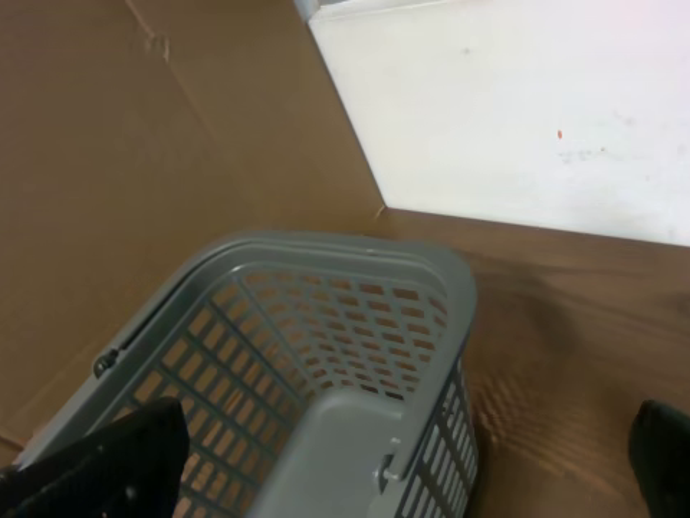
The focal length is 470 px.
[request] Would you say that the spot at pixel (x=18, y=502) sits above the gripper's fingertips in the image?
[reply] no
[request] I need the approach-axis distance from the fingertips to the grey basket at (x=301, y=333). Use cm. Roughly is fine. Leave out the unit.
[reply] 36
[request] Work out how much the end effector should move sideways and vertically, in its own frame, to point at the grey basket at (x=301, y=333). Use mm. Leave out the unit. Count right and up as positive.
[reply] [-115, -230]
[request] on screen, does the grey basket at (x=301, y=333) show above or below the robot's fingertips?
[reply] above
